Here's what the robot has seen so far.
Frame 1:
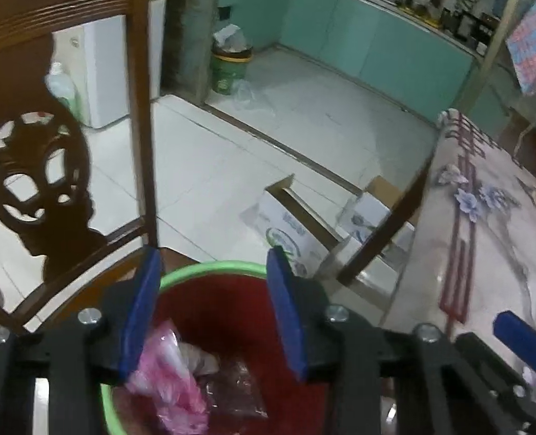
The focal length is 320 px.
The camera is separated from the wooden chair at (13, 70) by 8.8 inches.
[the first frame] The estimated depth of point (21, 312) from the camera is 14.7 inches.
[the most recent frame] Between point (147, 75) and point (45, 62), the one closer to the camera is point (45, 62).
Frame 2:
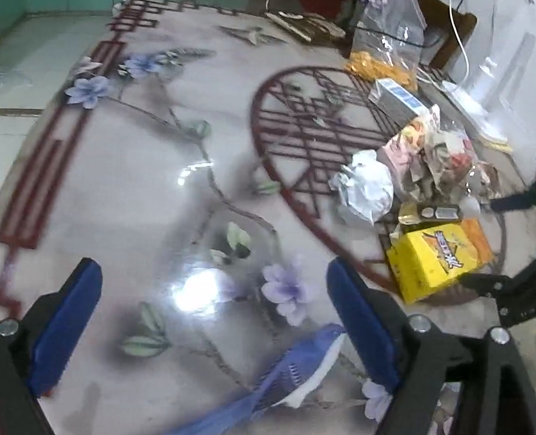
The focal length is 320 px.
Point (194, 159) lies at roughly 11.4 inches from the camera.
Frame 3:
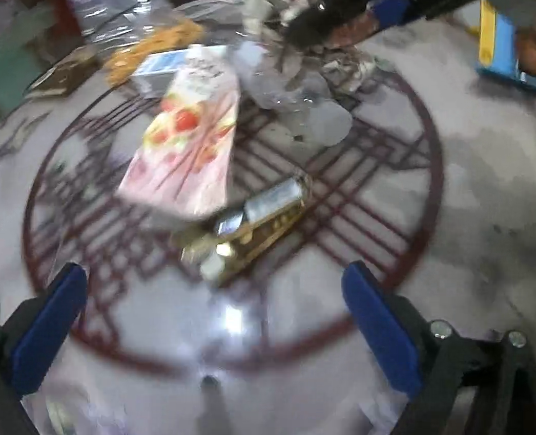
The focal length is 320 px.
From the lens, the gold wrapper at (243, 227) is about 7.1 inches away.
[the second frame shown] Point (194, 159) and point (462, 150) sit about 10.8 inches from each other.
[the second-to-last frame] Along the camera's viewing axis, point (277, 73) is 17.4 inches out.
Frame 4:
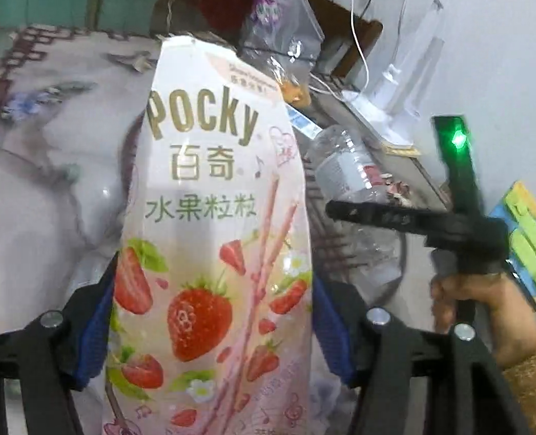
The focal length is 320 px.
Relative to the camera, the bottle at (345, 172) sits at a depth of 12.3 inches.
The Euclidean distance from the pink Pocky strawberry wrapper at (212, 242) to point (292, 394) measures 2.7 inches.
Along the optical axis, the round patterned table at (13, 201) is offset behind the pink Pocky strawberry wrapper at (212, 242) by 5.8 inches.
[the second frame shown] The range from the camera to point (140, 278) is 8.3 inches.
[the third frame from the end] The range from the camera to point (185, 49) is 16.3 inches.
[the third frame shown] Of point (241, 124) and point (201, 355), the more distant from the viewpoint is point (241, 124).
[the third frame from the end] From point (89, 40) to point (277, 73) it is 75.6 inches.
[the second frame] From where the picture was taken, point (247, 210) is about 10.8 inches away.
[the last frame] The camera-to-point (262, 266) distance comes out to 3.9 inches.
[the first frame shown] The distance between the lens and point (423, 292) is 11.6 inches.
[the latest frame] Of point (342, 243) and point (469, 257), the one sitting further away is point (342, 243).
